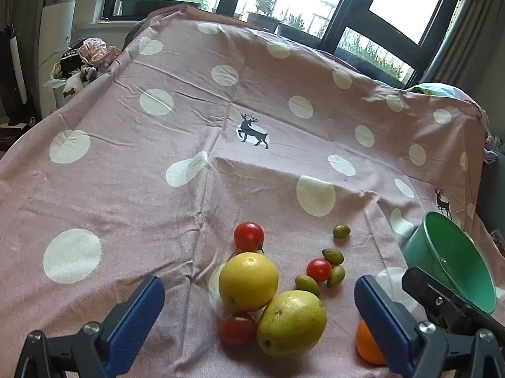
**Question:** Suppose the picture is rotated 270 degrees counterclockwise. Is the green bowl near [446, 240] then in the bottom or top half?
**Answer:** bottom

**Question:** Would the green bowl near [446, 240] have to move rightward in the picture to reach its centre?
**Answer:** no

